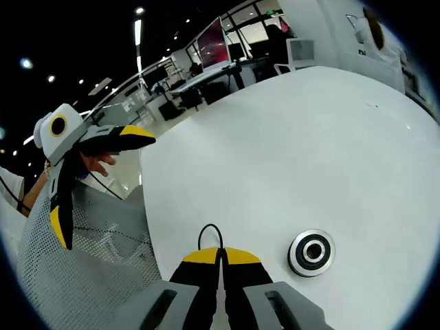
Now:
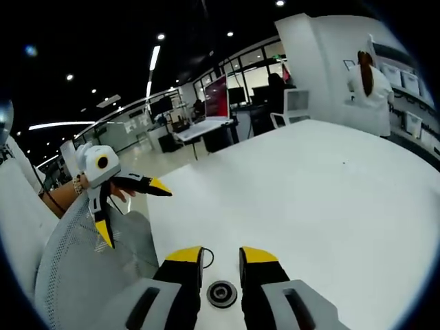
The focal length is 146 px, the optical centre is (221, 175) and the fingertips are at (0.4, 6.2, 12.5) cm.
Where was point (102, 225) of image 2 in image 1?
[55, 214]
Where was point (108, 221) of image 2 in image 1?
[67, 206]
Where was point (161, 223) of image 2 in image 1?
[157, 192]
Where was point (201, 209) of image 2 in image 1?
[207, 165]
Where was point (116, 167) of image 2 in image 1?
[79, 128]
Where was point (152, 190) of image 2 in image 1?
[128, 142]
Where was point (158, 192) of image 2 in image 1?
[136, 141]
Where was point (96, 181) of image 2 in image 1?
[55, 155]
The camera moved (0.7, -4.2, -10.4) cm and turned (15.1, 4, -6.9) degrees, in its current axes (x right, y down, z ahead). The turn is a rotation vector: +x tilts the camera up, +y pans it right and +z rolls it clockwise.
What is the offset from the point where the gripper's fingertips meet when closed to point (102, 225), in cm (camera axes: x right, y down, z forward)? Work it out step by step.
Same point in image 1: (55, 214)
Lens distortion: too large to triangulate
Depth by eye ≈ 15.9 cm
Right of the camera ≈ -18.5 cm
Down from the camera ≈ 7.8 cm
Offset = (right, down, depth) − fingertips = (-18.5, 7.8, 15.9) − (0.4, 6.2, 12.5) = (-18.9, 1.6, 3.4) cm
Between the fingers? no
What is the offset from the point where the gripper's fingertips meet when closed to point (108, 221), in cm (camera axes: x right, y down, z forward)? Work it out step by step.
Same point in image 1: (67, 206)
Lens distortion: too large to triangulate
Depth by eye ≈ 17.4 cm
Right of the camera ≈ -18.3 cm
Down from the camera ≈ 7.4 cm
Offset = (right, down, depth) − fingertips = (-18.3, 7.4, 17.4) − (0.4, 6.2, 12.5) = (-18.7, 1.2, 4.9) cm
Between the fingers? no
